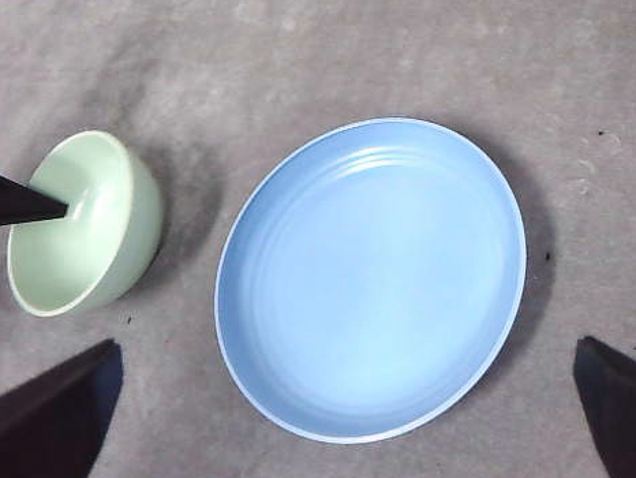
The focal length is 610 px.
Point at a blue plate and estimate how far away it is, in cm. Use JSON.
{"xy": [371, 280], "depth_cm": 37.7}
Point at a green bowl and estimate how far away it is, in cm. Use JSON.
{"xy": [85, 227], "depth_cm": 50.1}
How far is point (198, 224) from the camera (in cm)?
46.3
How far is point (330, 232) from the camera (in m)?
0.402
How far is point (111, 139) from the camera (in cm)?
45.7
